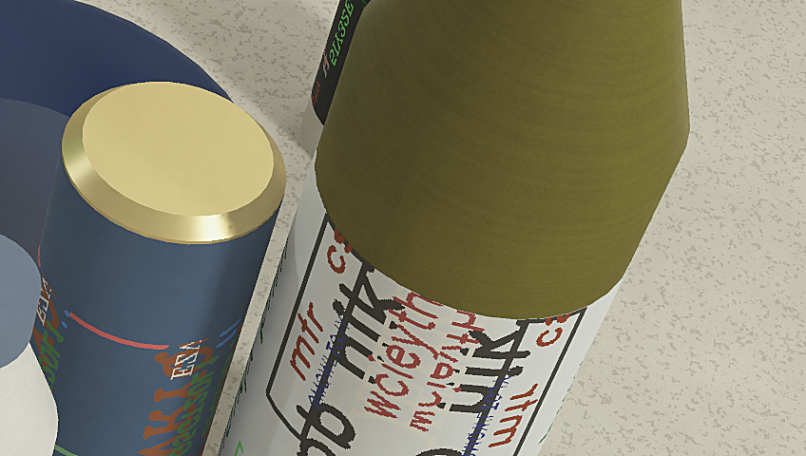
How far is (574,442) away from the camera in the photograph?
653mm

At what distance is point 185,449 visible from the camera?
0.547 m

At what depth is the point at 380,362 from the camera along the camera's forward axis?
479 millimetres

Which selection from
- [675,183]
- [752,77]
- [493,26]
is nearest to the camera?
[493,26]

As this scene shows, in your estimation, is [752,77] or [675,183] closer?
[675,183]

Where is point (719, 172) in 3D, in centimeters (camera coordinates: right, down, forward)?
(11.2, -2.0, 76.4)

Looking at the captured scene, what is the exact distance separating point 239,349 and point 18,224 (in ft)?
0.253

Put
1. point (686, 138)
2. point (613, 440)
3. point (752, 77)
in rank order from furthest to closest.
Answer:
point (752, 77)
point (613, 440)
point (686, 138)

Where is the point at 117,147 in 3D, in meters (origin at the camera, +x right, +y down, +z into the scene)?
(-0.065, -0.018, 0.494)

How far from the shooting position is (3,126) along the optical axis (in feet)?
2.225

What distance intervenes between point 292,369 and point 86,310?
51mm

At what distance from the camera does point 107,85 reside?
694mm

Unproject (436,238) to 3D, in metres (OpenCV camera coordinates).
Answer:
(0.007, 0.002, 0.452)

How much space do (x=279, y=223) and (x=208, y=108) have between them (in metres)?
0.177

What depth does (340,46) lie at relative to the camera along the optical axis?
683 millimetres

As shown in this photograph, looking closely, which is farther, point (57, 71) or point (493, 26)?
point (57, 71)

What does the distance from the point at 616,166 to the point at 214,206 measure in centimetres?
9.8

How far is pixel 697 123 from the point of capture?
780 mm

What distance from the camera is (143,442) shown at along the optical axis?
1.751 feet

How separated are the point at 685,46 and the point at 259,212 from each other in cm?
35.3

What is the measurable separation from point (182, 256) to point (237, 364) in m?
0.155

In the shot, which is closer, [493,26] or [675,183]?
[493,26]

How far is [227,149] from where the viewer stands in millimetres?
503
